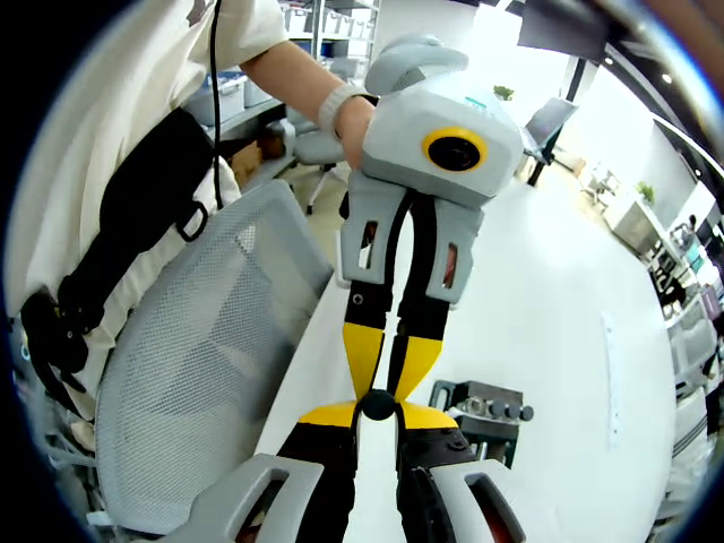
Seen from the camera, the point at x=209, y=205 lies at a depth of 0.200 meters.
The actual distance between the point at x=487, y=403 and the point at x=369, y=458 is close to 0.146 meters.
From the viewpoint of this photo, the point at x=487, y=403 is 0.222 meters away.
